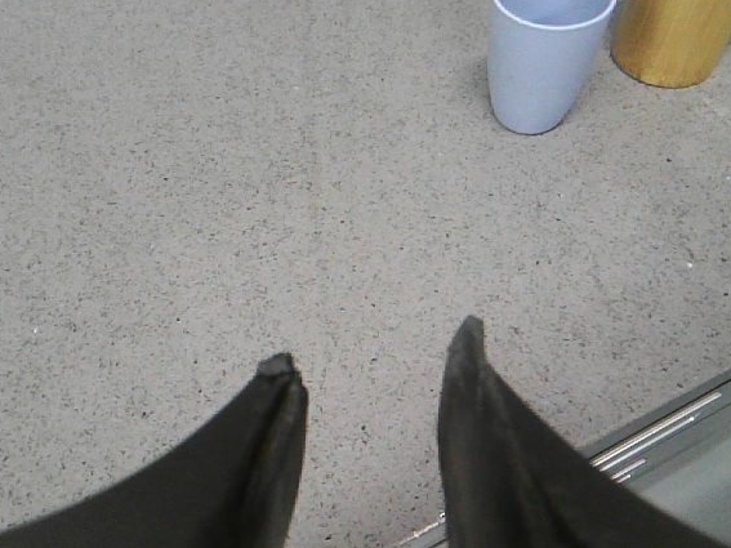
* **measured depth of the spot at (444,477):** 12.4 centimeters.
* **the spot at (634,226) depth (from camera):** 42.1 centimeters.
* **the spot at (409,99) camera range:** 49.8 centimeters.
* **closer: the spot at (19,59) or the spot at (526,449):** The spot at (526,449).
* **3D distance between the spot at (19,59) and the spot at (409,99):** 34.1 centimeters.
